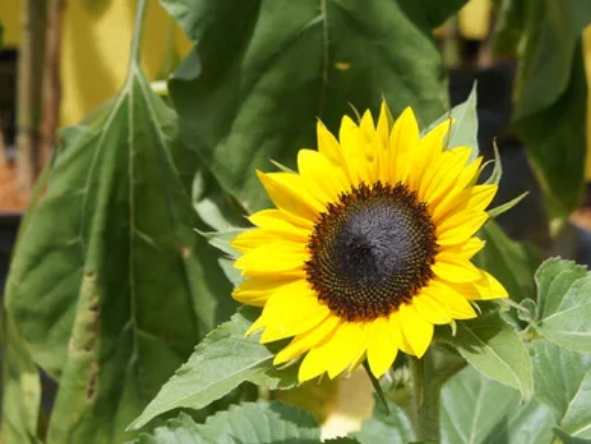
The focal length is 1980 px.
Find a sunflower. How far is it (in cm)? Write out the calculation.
Position in the image: (366, 247)
Edges: (275, 362), (461, 146)
Size in pixels = √((461 − 275)² + (362 − 146)²) = 285 px
Actual size ≈ 13.2 cm
Distance = focal length × actual size ÷ size in pixels = 1980 × 13.2 ÷ 285 = 91.7 cm
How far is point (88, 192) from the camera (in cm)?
123.6
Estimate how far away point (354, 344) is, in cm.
90.7
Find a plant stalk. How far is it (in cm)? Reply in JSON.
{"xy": [31, 60], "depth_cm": 166.2}
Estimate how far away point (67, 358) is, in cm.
122.5
